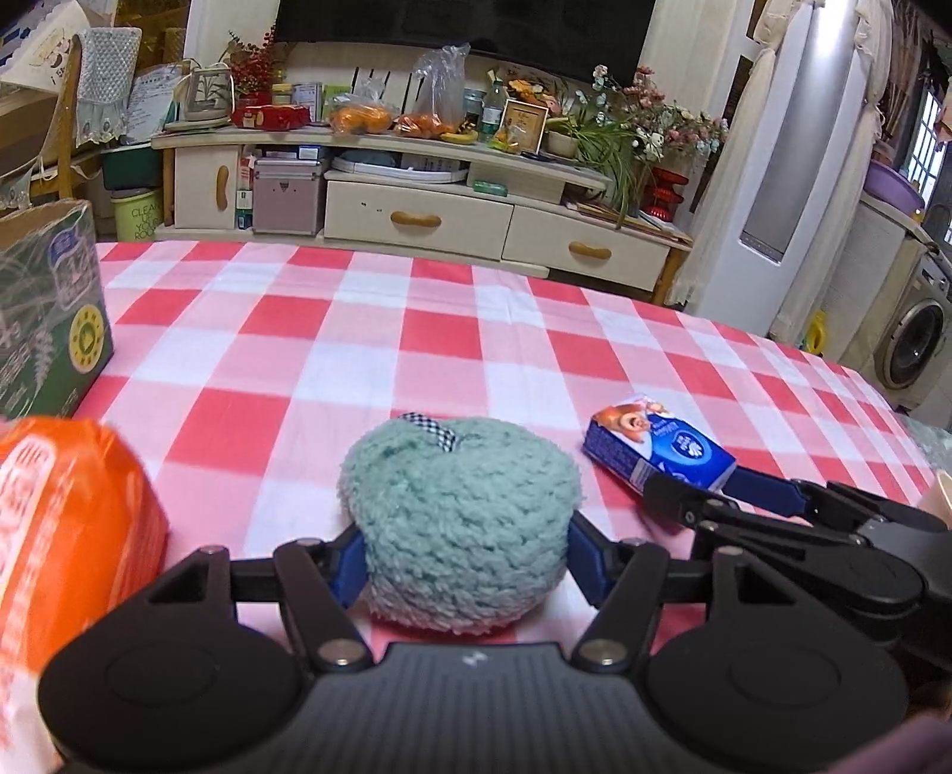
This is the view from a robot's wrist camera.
### Which is the far one, the green knitted ball at x=464, y=530 or the blue tissue pack at x=636, y=436?
The blue tissue pack

### In the real world, how wide is the green knitted ball at x=464, y=530? Answer in cm.
6.1 centimetres

